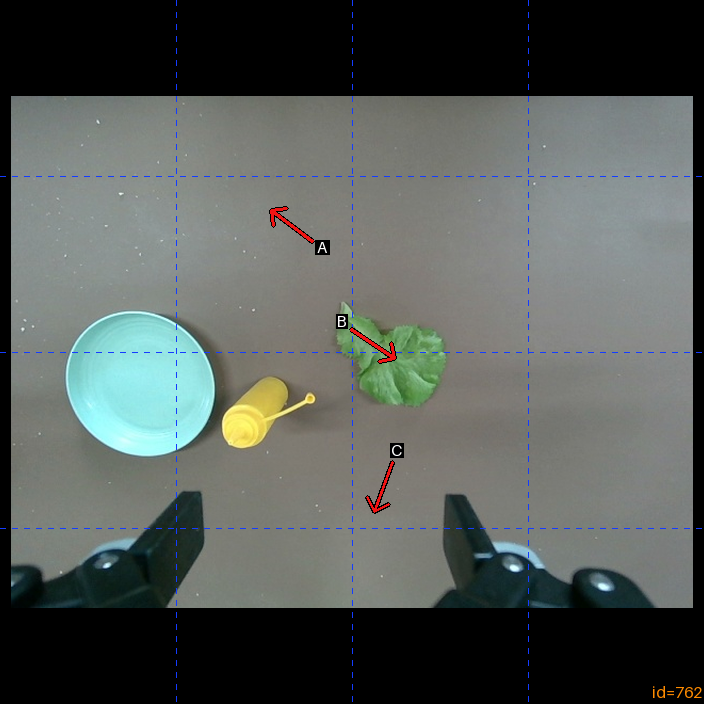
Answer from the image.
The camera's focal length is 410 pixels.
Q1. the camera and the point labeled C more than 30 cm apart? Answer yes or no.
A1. yes

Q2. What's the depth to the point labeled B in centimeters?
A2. about 55.3 cm

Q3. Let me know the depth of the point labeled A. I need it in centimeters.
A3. about 53.2 cm

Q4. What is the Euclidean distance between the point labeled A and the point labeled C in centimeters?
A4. about 44.4 cm

